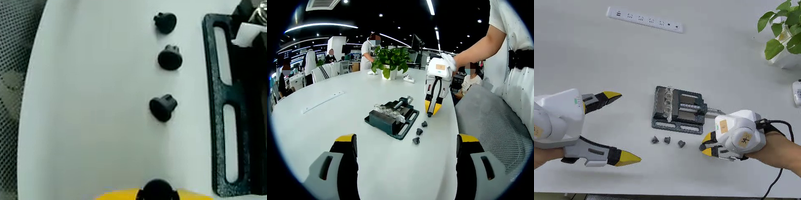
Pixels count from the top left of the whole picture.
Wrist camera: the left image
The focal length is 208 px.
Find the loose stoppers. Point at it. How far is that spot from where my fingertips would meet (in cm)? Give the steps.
Where the fingertips would meet: at (159, 188), depth ≈ 12.5 cm
Loose stoppers: at (169, 58), depth ≈ 15.3 cm
Forward = object depth - fingertip depth = 15.3 - 12.5 = 2.8 cm
Right of the fingertips ≈ 0.9 cm
Down from the fingertips ≈ -8.8 cm
Straight-line distance = √(forward² + right² + down²) = √(2.8² + 0.9² + (-8.8)²) = 9.3 cm
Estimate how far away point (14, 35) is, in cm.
18.0
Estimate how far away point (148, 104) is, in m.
0.15
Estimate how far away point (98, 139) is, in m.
0.15
